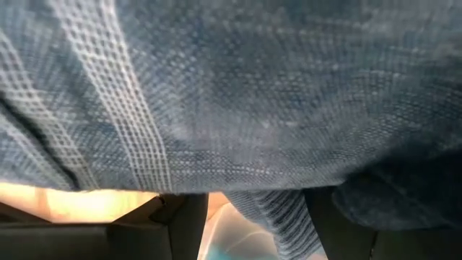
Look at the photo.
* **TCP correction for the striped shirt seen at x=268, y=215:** right by 0.4 cm, down by 0.7 cm
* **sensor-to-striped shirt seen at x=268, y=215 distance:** 9.2 cm
